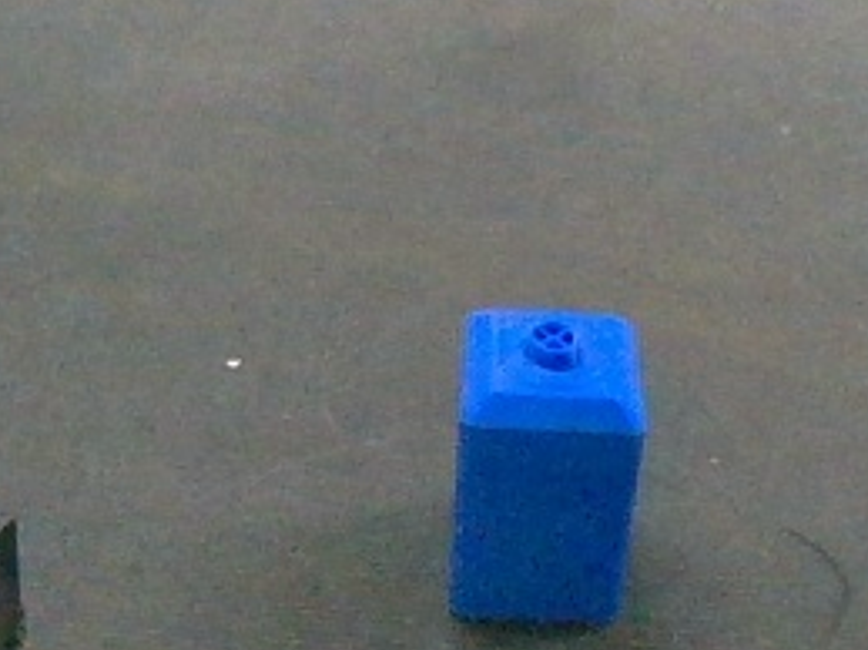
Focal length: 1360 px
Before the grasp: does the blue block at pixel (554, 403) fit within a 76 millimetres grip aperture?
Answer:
yes
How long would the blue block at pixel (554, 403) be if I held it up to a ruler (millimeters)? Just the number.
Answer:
82
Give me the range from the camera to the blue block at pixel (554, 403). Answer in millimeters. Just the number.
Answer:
323
